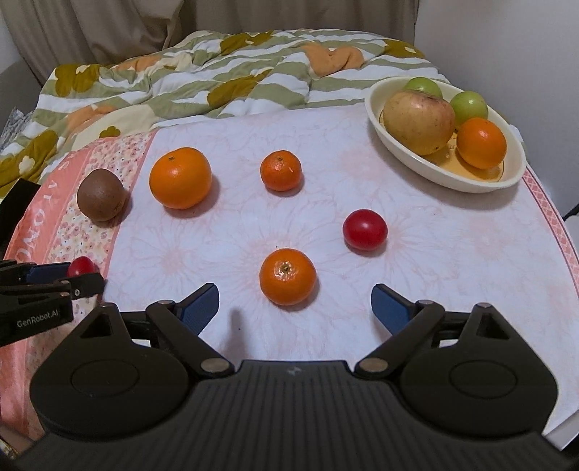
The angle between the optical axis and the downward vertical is 31°.
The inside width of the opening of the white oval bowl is 0.187 meters.
